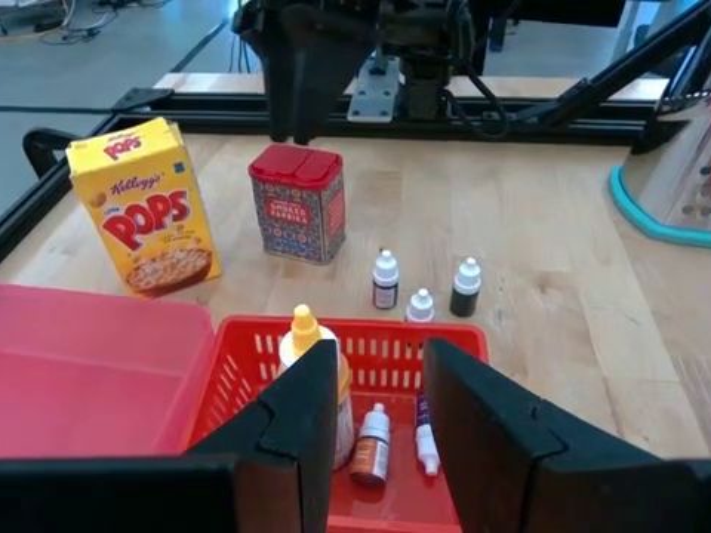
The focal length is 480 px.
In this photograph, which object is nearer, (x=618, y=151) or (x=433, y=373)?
(x=433, y=373)

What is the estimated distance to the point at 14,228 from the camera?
1.376 feet

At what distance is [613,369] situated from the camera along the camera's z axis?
0.32 metres

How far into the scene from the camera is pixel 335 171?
0.36m

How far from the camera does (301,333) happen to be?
207mm

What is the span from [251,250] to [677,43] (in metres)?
0.42

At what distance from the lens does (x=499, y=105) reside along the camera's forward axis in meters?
0.50

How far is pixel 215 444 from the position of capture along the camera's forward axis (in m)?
0.06

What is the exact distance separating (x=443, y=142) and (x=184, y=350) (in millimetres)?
360

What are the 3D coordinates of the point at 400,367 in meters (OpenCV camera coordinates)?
(0.027, 0.061, 0.290)

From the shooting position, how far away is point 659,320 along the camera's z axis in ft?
1.13

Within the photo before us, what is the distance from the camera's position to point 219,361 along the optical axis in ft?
0.86

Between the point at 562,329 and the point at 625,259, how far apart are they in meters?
0.10

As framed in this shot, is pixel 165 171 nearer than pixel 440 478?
No

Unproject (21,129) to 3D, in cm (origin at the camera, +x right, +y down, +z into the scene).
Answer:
(-174.8, -71.8, 241.3)

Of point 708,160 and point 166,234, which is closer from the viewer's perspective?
point 166,234

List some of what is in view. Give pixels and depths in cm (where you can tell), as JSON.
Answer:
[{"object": "yellow-capped bottle", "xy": [304, 335]}, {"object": "red tin", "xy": [295, 206], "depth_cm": 36.2}]

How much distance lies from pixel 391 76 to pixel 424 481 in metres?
0.49
